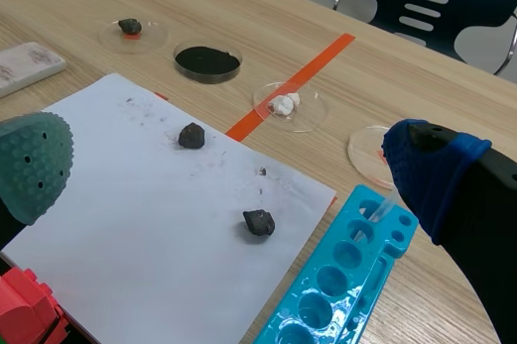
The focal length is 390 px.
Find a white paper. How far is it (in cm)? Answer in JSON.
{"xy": [145, 249], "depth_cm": 30.9}
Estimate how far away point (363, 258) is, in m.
0.25
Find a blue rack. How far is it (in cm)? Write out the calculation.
Pixel: (317, 323)
Edge pixels: (302, 269), (370, 313)
Size in pixels = sqrt((370 - 302)^2 + (313 - 269)^2) = 81 px
Real size ≈ 5.0 cm
Distance from the camera = focal length * real size / size in pixels = 390 * 5.0 / 81 = 24.1 cm
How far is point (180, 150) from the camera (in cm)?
39.2
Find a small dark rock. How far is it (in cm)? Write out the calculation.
Pixel: (260, 223)
Edge pixels: (246, 224), (273, 221)
Size in pixels = sqrt((273 - 246)^2 + (224 - 221)^2) = 27 px
Real size ≈ 2.3 cm
Distance from the camera = focal length * real size / size in pixels = 390 * 2.3 / 27 = 33.2 cm
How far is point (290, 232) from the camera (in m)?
0.34
